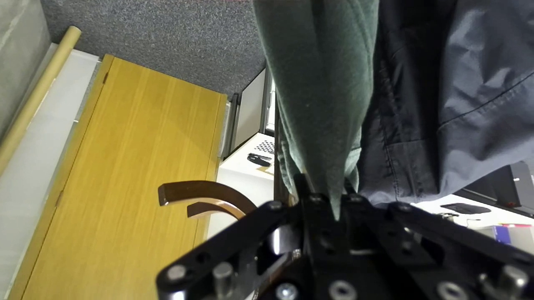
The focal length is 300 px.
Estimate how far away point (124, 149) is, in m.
2.038
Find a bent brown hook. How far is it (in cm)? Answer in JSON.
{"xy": [219, 198], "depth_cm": 28.1}
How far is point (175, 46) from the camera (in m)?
2.129
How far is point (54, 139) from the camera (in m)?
1.958
